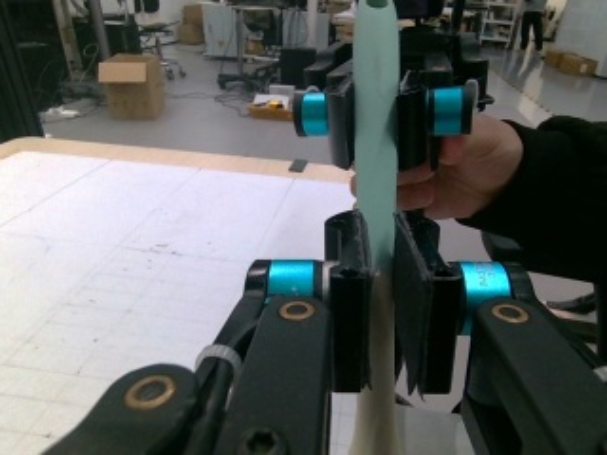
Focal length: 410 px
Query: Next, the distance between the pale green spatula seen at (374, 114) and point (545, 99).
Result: 3.94 m
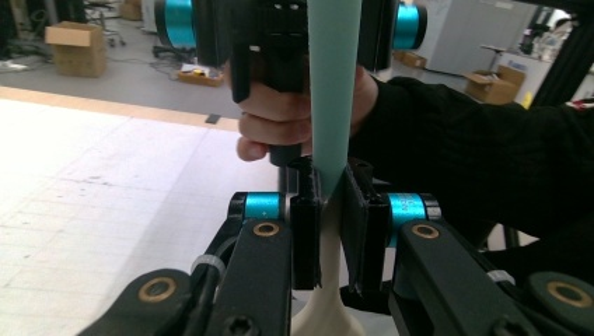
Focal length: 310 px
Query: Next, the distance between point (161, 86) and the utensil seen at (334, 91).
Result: 2.83 m
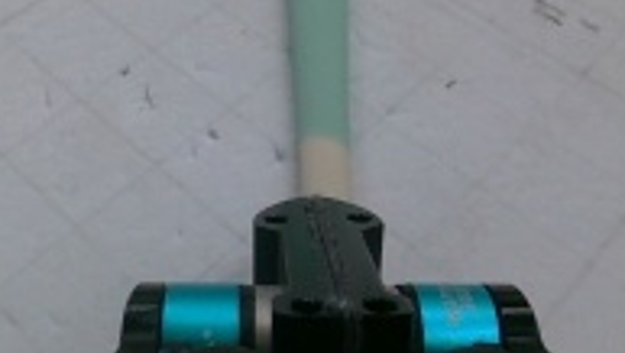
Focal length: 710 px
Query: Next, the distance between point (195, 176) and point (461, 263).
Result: 0.05 m
